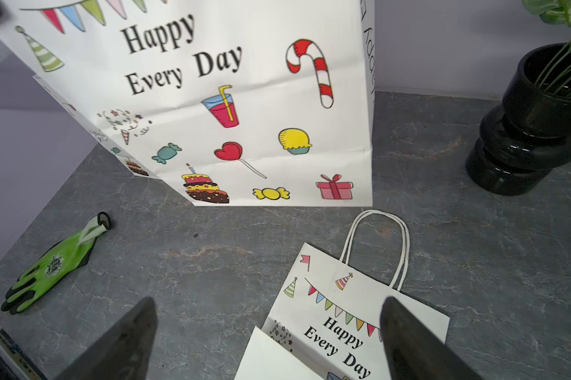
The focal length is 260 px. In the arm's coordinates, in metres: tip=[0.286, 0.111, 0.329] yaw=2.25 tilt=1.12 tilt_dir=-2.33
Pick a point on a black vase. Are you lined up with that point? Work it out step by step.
Black vase: at (532, 130)
Spot straight below the gripper: (327, 356)
Offset right in the picture ≈ 0.272 m
Offset up in the picture ≈ 0.198 m
Picture right, in the arm's axes = (cos(yaw), sin(yaw)) = (cos(2.25), sin(2.25)) = (-0.628, 0.778)
Picture up, in the arm's axes = (-sin(yaw), cos(yaw)) = (-0.778, -0.628)
Move = offset right × picture right + offset up × picture up = 0.272 × (-0.628, 0.778) + 0.198 × (-0.778, -0.628) = (-0.325, 0.087) m
New position = tip + move = (0.286, 0.111) + (-0.325, 0.087) = (-0.039, 0.198) m
Length of the move = √((-0.325)² + 0.087²) = 0.336 m
Lined up (within 0.02 m)? 0.336 ≥ 0.02, so no
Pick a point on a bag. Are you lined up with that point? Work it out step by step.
Bag: at (323, 323)
Spot straight below the gripper: (327, 356)
Offset right in the picture ≈ -0.001 m
Offset up in the picture ≈ 0.037 m
Picture right, in the arm's axes = (cos(yaw), sin(yaw)) = (cos(2.25), sin(2.25)) = (-0.628, 0.778)
Picture up, in the arm's axes = (-sin(yaw), cos(yaw)) = (-0.778, -0.628)
Move = offset right × picture right + offset up × picture up = -0.001 × (-0.628, 0.778) + 0.037 × (-0.778, -0.628) = (-0.028, -0.024) m
New position = tip + move = (0.286, 0.111) + (-0.028, -0.024) = (0.258, 0.087) m
Length of the move = √((-0.028)² + (-0.024)²) = 0.037 m
Lined up (within 0.02 m)? 0.037 ≥ 0.02, so no
